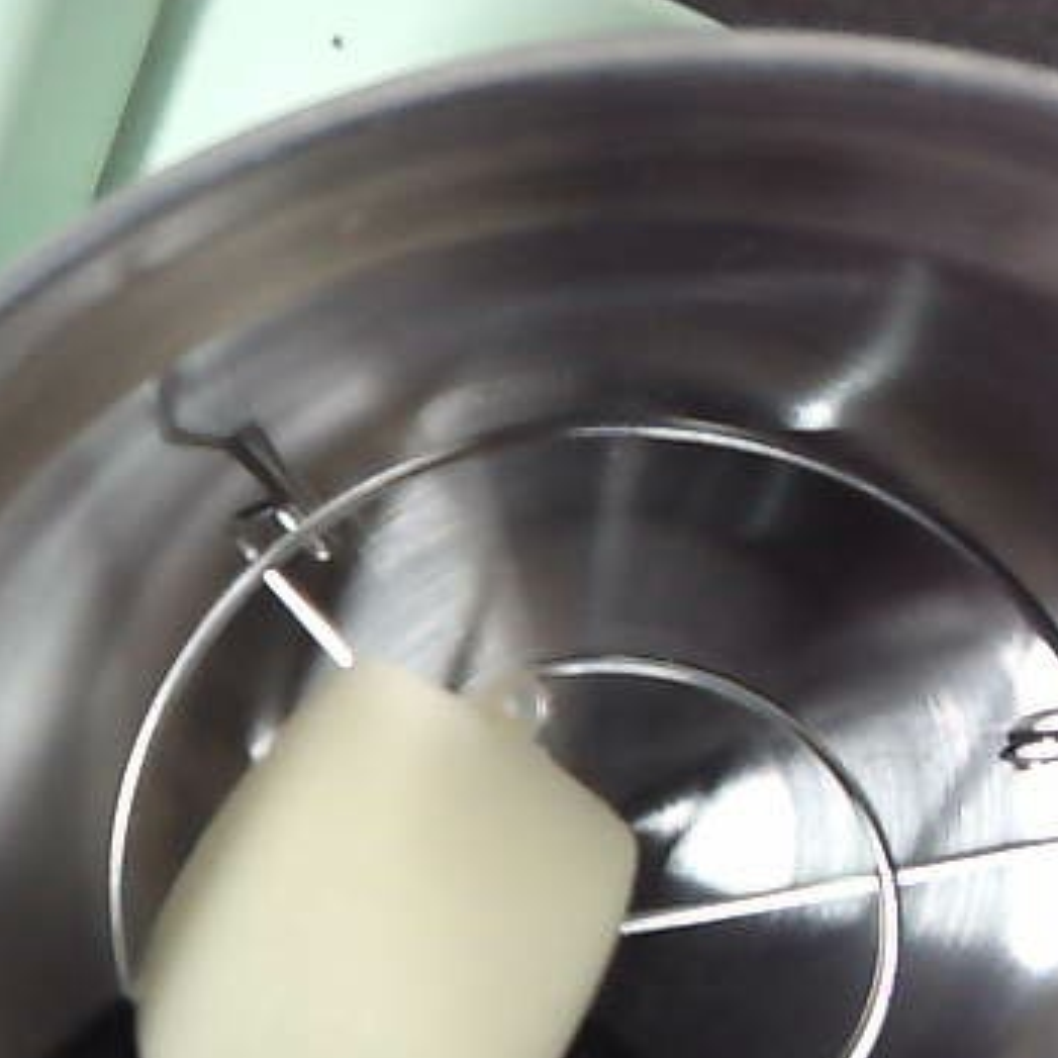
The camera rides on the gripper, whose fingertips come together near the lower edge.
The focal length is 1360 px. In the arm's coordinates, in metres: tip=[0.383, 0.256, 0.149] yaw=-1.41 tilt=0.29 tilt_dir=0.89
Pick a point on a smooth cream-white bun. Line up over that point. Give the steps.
Smooth cream-white bun: at (371, 1023)
Where the gripper would land: (344, 1042)
Error right in the image ≈ 0.006 m
Error up in the image ≈ 0.009 m
Image right, in the arm's axes = (cos(yaw), sin(yaw)) = (cos(-1.41), sin(-1.41)) = (0.160, -0.987)
Image up, in the arm's axes = (-sin(yaw), cos(yaw)) = (0.987, 0.160)
Move = error right · image right + error up · image up = 0.006 · (0.160, -0.987) + 0.009 · (0.987, 0.160) = (0.010, -0.004) m
Target = tip + move = (0.383, 0.256) + (0.010, -0.004) = (0.393, 0.252) m
Distance to move = √(0.010² + (-0.004)²) = 0.011 m
Lined up already (within 0.02 m)? 0.011 < 0.02, so yes
